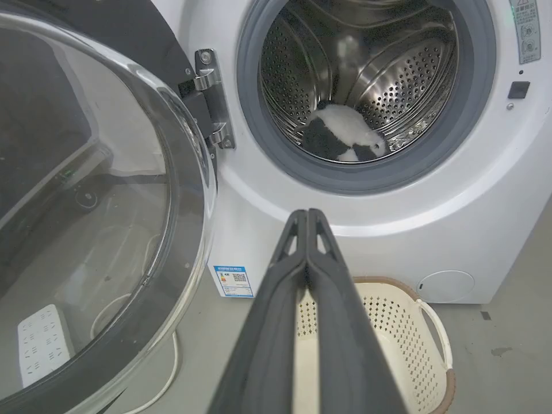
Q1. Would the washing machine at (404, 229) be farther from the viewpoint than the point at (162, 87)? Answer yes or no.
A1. yes

